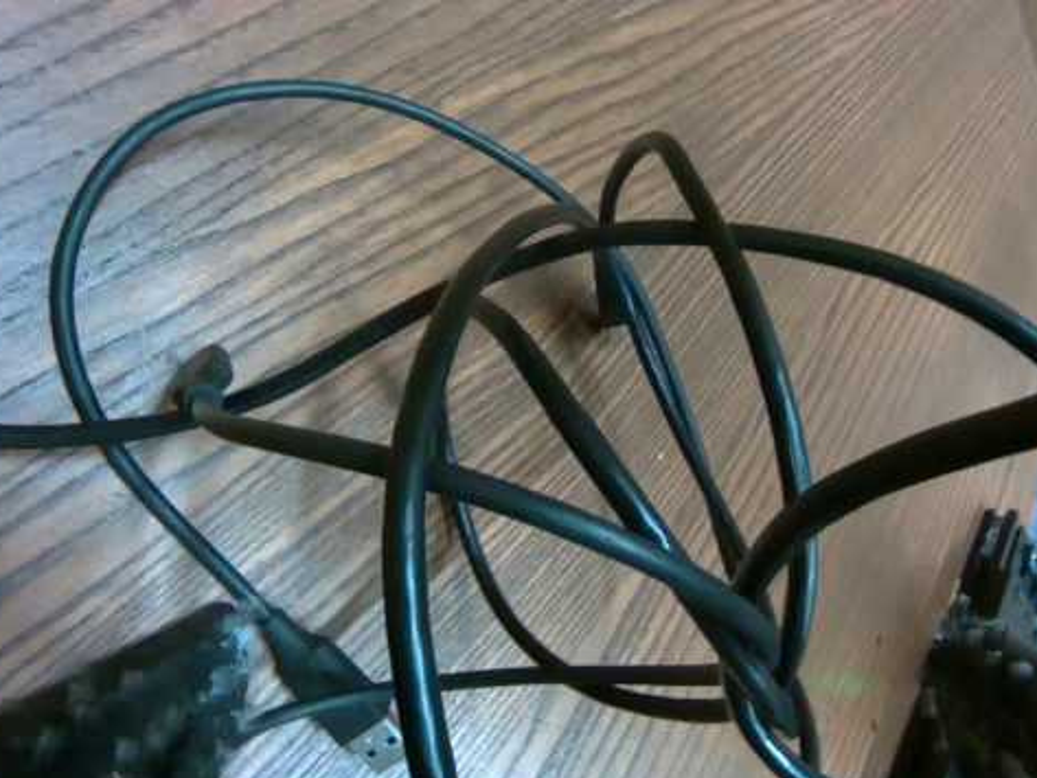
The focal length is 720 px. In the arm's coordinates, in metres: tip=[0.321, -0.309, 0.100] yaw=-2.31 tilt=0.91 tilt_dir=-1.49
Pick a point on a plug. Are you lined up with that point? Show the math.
Plug: pixel (318, 671)
Going straight down, the gripper lands at: (307, 580)
Error right in the image ≈ 0.003 m
Error up in the image ≈ -0.021 m
Image right, in the arm's axes = (cos(yaw), sin(yaw)) = (cos(-2.31), sin(-2.31)) = (-0.674, -0.739)
Image up, in the arm's axes = (-sin(yaw), cos(yaw)) = (0.739, -0.674)
Move = error right × image right + error up × image up = 0.003 × (-0.674, -0.739) + (-0.021) × (0.739, -0.674) = (-0.018, 0.012) m
New position = tip + move = (0.321, -0.309) + (-0.018, 0.012) = (0.303, -0.297) m
Length of the move = √((-0.018)² + 0.012²) = 0.022 m
Lined up (within 0.02 m)? 0.022 ≥ 0.02, so no
